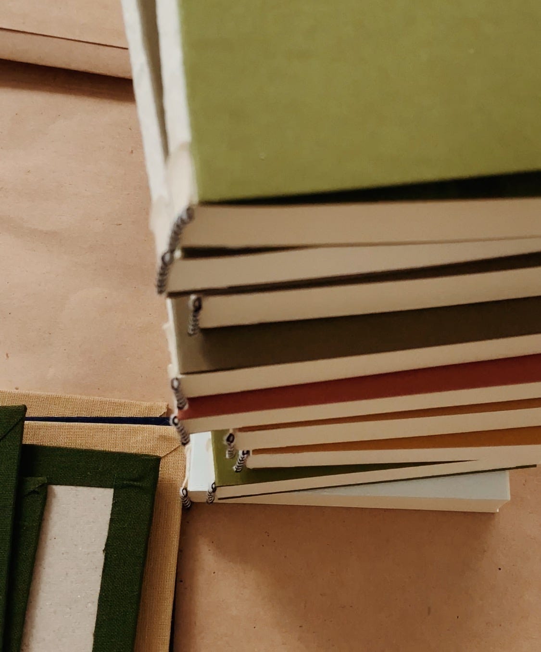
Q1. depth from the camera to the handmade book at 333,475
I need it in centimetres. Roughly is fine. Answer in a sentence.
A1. The estimated depth of the handmade book at 333,475 from the camera is 41 cm.

